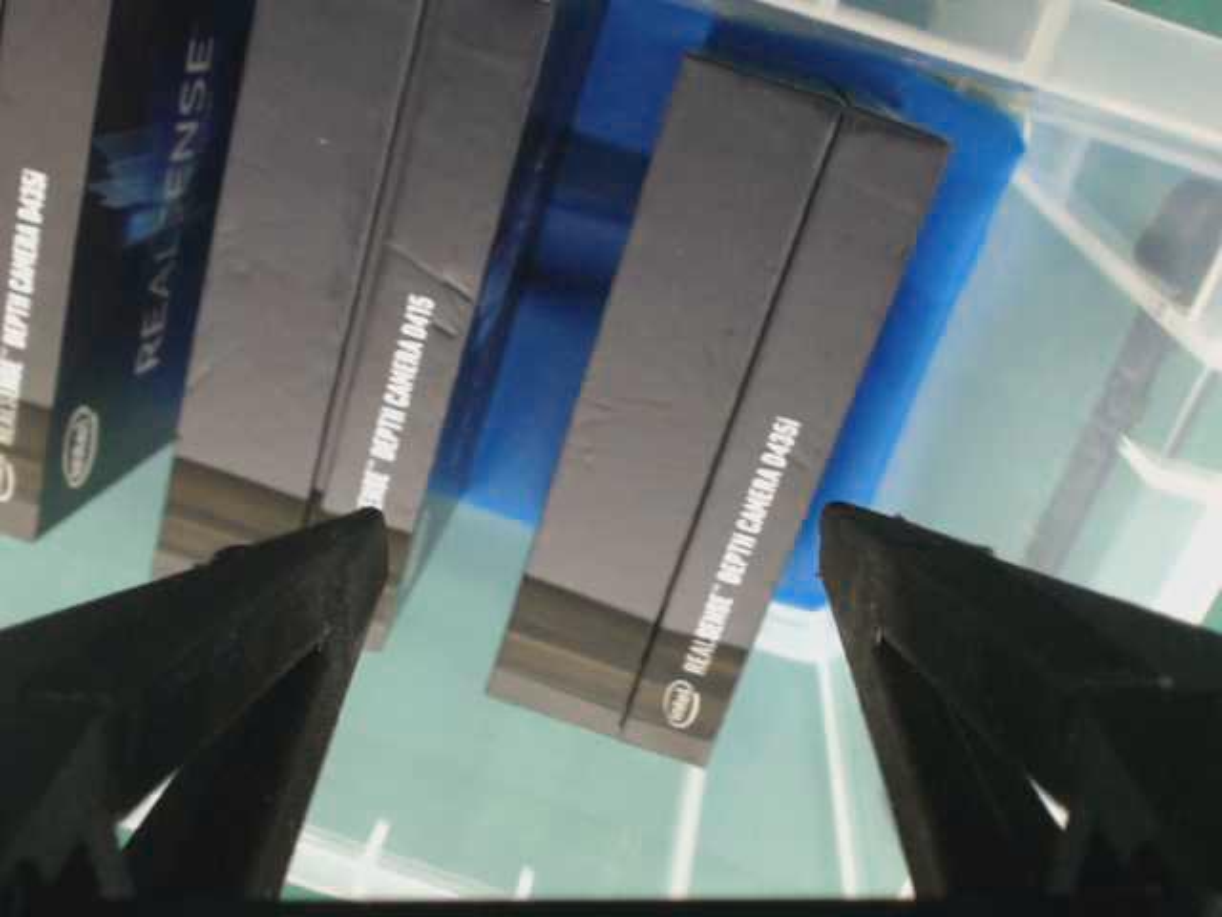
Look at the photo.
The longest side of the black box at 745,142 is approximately 14.4 cm.
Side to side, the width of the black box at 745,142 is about 3.0 cm.
